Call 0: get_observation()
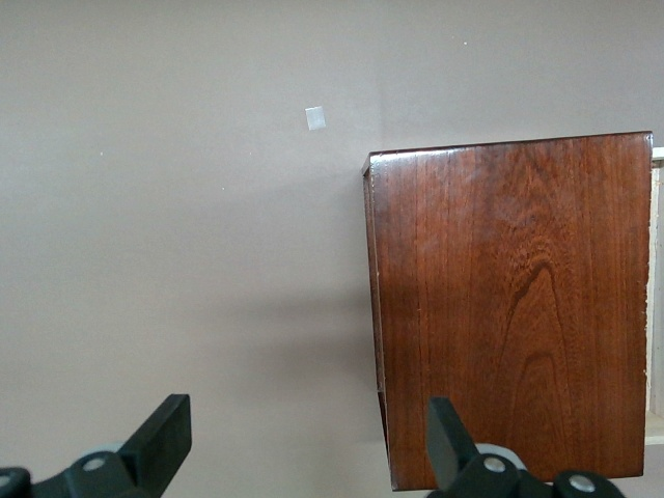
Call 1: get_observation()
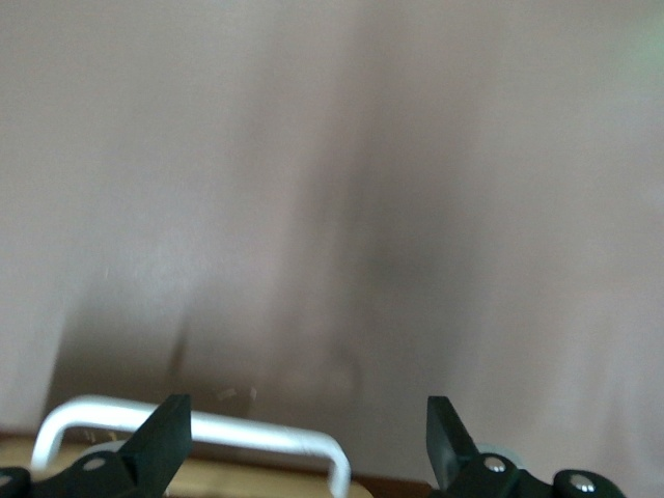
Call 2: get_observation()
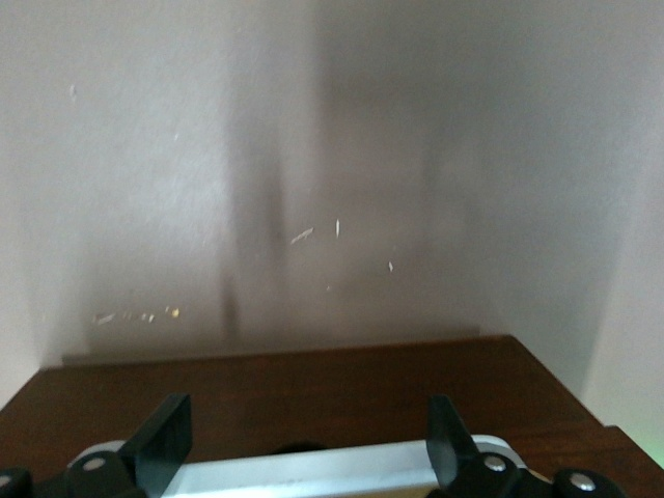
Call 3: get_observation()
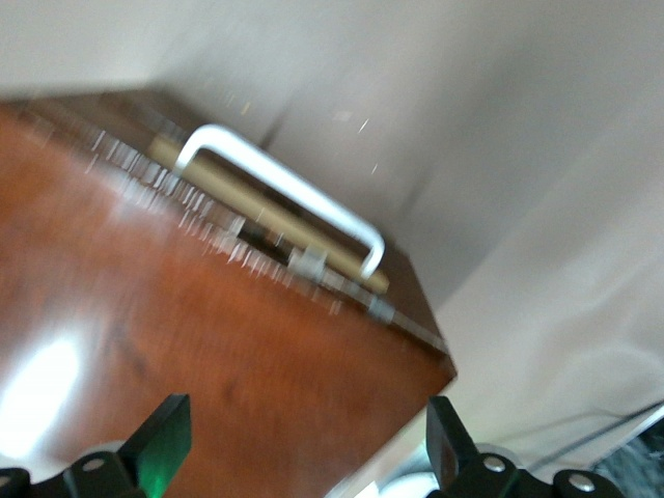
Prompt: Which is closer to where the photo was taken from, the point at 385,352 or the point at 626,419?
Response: point at 385,352

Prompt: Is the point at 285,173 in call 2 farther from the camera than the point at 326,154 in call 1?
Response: no

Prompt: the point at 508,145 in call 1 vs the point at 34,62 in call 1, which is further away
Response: point at 508,145 in call 1

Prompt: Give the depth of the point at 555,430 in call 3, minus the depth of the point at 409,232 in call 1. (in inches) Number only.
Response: 8.4

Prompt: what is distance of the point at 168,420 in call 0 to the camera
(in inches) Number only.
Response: 5.2

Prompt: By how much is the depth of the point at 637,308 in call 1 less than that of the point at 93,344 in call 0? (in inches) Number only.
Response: 6.6

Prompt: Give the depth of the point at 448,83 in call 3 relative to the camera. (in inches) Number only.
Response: 16.1

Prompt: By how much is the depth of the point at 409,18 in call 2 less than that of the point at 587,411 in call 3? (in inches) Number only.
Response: 14.5

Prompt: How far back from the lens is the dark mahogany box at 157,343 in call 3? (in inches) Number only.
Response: 11.0

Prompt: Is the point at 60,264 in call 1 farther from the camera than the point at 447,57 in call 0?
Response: no

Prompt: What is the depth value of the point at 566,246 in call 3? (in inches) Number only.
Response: 19.1

